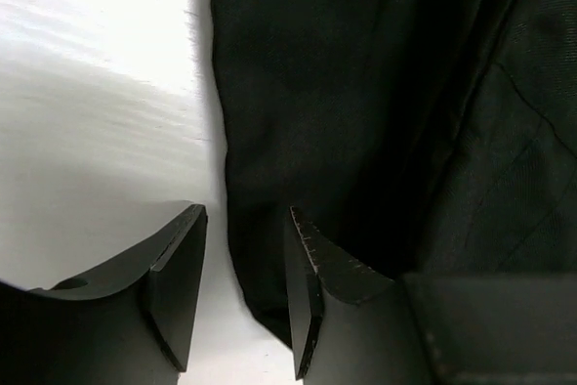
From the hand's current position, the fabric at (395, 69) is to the right.
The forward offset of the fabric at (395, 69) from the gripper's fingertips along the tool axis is 57mm.
